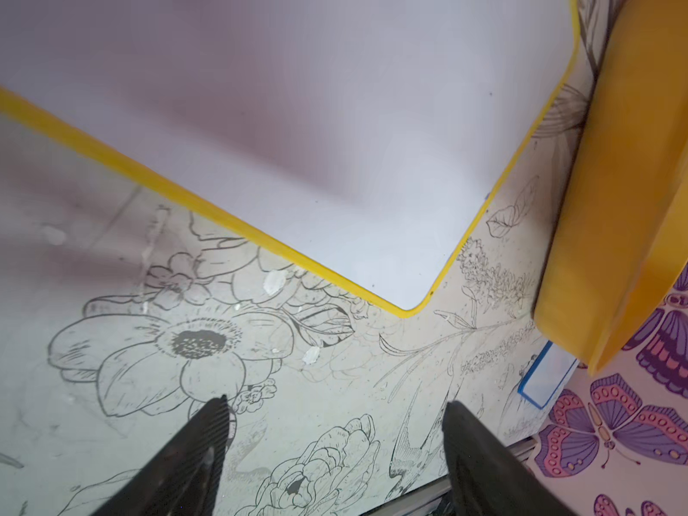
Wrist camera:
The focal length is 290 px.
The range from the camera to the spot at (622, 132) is 0.218 metres.
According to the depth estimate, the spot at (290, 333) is 0.158 metres from the camera.
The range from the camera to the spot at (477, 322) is 0.279 metres.
